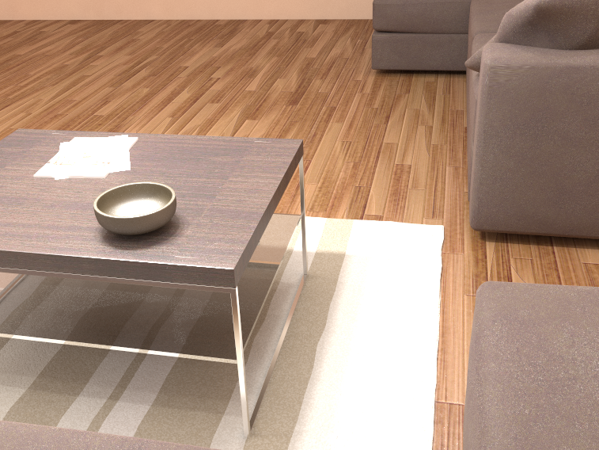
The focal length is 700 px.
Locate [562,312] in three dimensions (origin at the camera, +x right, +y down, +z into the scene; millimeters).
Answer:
(555, 185, 1508)

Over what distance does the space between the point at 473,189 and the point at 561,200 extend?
323 millimetres

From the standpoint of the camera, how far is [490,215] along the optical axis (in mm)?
2781

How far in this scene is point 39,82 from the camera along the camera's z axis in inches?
204

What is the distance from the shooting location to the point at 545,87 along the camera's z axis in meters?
2.50

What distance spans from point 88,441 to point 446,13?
408 cm

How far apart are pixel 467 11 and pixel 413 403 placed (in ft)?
10.8

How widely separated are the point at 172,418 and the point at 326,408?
447 millimetres

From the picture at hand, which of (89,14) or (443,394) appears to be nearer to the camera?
(443,394)

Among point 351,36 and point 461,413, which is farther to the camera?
point 351,36

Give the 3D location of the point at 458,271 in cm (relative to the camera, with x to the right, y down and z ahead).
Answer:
(60, 18, 269)

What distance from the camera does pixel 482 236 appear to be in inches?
115

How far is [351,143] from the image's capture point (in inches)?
152

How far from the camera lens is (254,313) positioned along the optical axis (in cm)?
203

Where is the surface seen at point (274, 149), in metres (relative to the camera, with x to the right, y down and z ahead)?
(-0.09, -0.25, 2.36)

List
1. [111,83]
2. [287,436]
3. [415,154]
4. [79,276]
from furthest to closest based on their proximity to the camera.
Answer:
[111,83] > [415,154] > [287,436] > [79,276]

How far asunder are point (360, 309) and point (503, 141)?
2.72 ft

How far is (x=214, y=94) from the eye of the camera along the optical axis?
15.6ft

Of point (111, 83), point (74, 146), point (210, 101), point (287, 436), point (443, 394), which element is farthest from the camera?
point (111, 83)

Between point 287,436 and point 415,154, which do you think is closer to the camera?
point 287,436

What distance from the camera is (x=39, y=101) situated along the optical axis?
188 inches

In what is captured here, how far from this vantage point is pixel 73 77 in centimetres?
527
